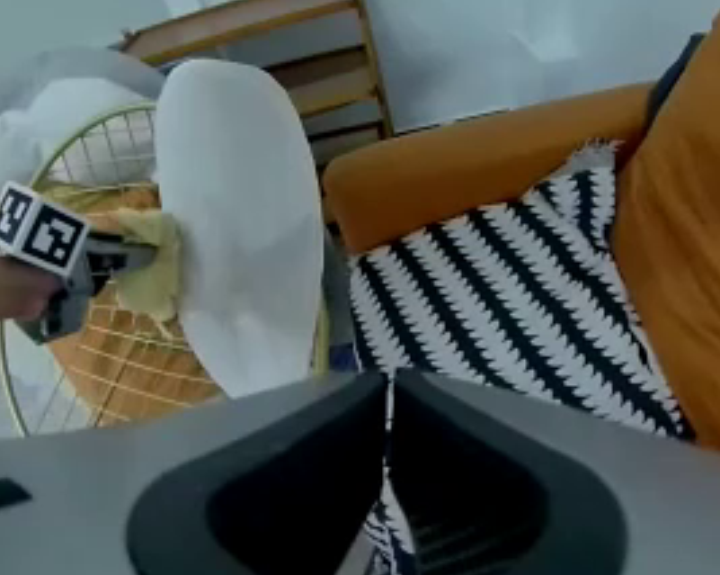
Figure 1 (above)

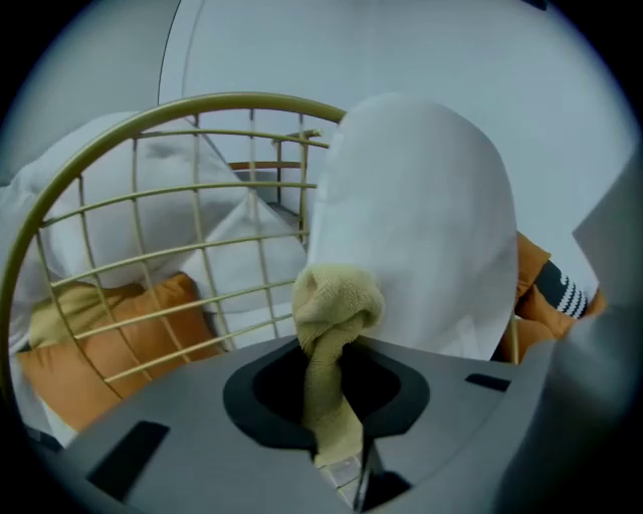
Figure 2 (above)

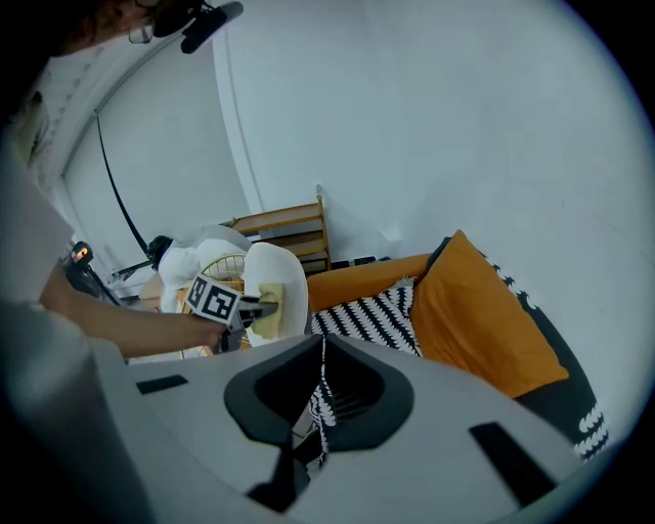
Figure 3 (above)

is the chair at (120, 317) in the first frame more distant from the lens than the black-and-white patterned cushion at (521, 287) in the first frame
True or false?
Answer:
True
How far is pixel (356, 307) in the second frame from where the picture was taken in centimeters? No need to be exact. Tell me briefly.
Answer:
9cm from the camera.
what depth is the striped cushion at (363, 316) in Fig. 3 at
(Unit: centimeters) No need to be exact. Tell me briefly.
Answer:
60cm or so.
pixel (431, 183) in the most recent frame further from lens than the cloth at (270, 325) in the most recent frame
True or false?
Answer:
True
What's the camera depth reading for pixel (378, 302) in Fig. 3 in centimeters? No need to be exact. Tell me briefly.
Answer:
Somewhere near 63cm.
